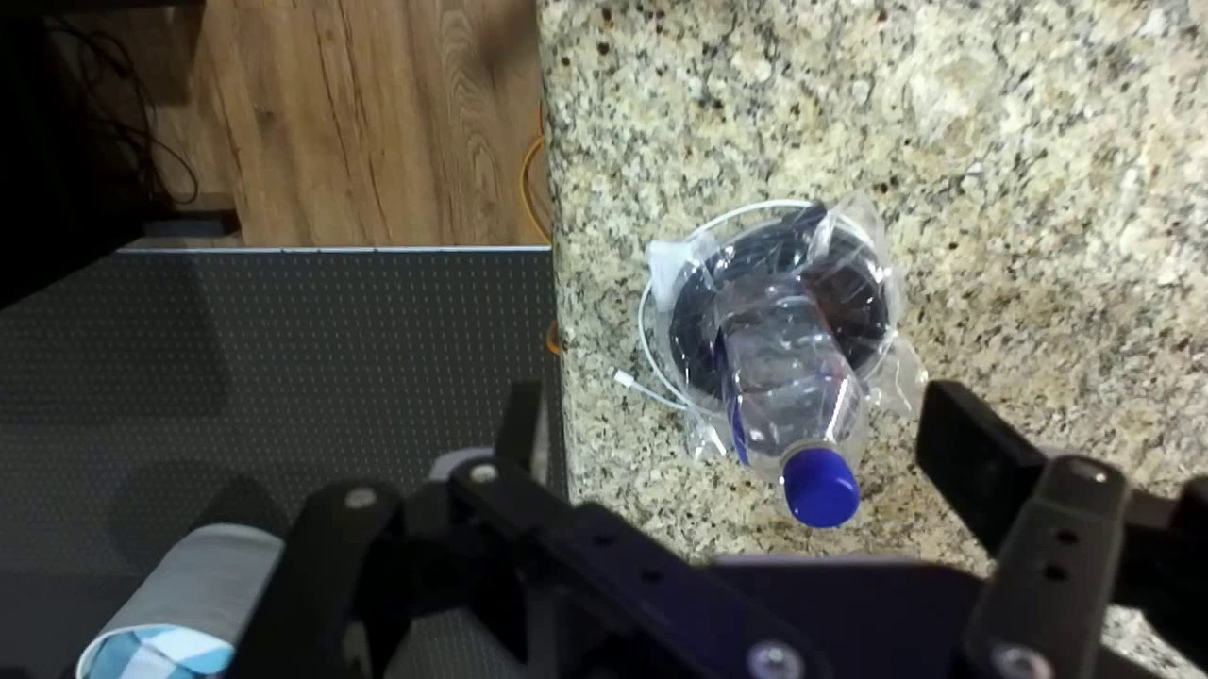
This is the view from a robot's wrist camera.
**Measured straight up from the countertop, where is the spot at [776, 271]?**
3.5 centimetres

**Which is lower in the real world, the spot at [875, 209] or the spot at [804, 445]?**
the spot at [875, 209]

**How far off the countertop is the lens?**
41.2 centimetres

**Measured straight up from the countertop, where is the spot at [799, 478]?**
17.3 centimetres

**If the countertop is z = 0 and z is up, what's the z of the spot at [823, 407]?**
13.8 centimetres

